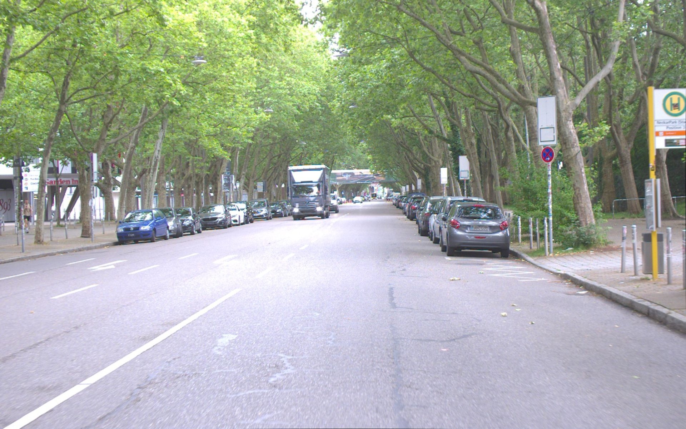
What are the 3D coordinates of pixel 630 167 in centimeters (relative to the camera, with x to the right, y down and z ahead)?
(1426, -210, 6031)

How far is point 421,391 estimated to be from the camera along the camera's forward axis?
9796 millimetres

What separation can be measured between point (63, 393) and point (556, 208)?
29906 mm

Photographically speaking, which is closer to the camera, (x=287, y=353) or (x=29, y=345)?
(x=287, y=353)

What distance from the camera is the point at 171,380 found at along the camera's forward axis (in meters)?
10.5

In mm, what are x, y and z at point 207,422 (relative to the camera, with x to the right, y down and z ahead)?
(-935, 1481, 8607)

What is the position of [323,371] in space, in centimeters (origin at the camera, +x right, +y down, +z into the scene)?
(-16, 144, 1096)

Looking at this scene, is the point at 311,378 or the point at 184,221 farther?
the point at 184,221

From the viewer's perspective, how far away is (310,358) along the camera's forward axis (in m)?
11.8

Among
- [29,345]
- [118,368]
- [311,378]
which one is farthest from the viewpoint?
[29,345]

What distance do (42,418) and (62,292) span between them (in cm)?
1332

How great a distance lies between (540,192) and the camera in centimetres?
3842

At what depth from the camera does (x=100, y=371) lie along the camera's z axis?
11.2 meters

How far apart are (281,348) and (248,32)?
1830 inches

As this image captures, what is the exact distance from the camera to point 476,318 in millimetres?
15993

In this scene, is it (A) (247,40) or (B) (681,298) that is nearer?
(B) (681,298)

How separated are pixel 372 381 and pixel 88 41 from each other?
3576 centimetres

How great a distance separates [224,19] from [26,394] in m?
44.3

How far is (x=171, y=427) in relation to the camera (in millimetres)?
8416

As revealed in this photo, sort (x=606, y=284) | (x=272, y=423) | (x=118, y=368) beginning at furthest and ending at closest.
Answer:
(x=606, y=284), (x=118, y=368), (x=272, y=423)

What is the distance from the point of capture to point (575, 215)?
31871mm

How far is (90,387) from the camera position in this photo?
33.8 ft

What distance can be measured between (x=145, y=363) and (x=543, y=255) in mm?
20612
